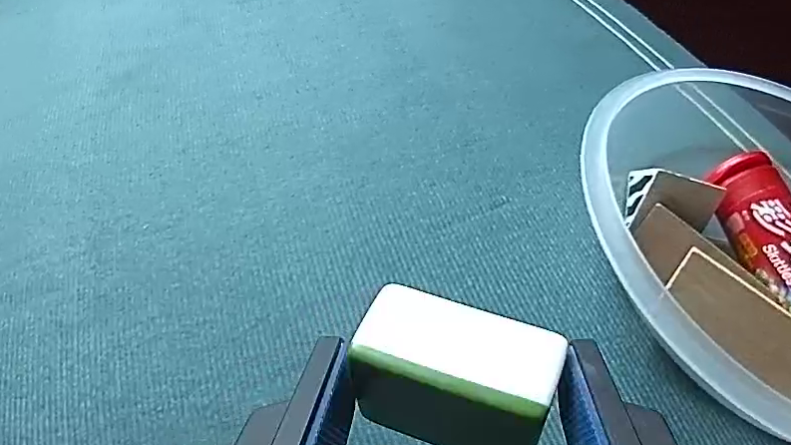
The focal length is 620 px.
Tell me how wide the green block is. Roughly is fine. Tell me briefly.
That'd be about 0.04 metres.

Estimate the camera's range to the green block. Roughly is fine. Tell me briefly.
I'd estimate 0.10 metres.

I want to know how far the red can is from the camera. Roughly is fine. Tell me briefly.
Around 0.22 metres.

